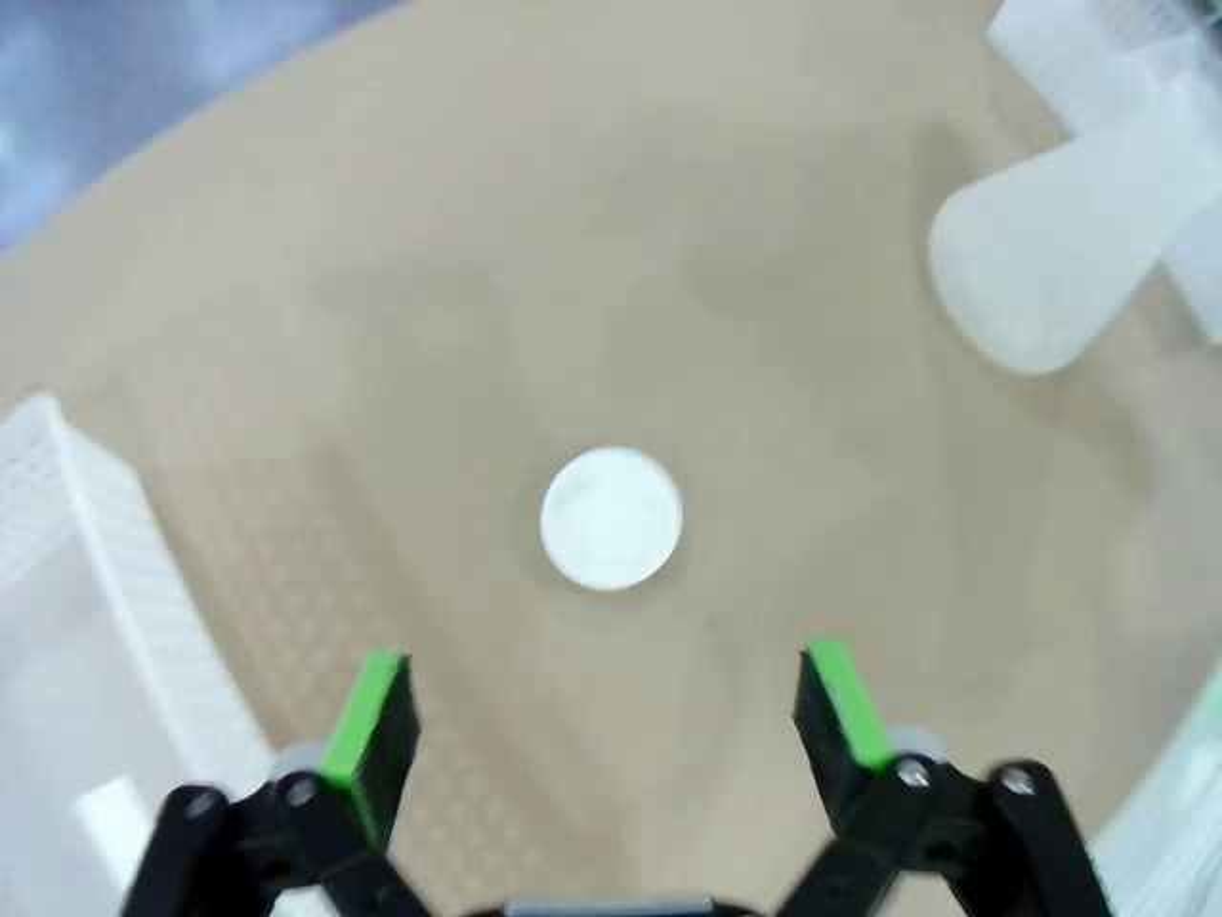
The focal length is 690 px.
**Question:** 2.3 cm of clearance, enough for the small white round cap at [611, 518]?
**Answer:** nope

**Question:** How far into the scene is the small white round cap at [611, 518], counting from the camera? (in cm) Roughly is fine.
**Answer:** 26 cm

